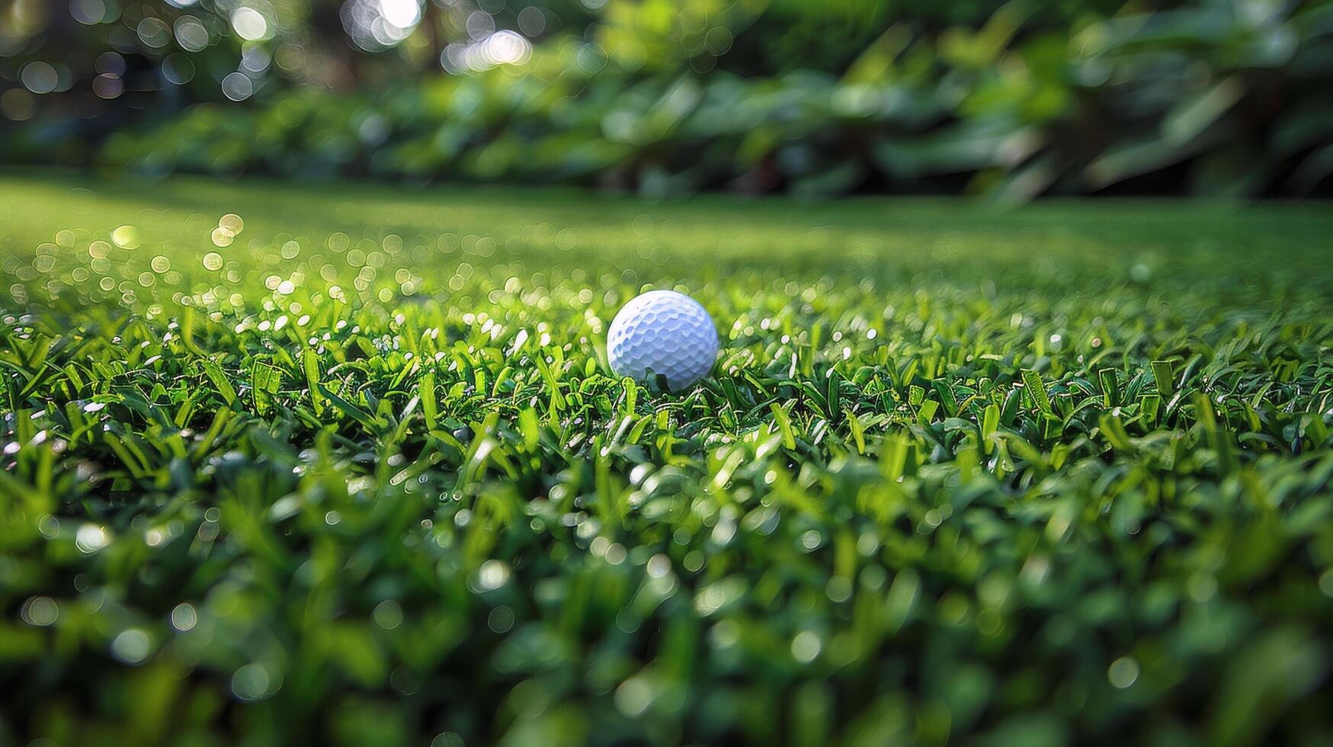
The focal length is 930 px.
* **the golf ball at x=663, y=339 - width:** 43 millimetres
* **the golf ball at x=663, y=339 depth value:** 356 millimetres
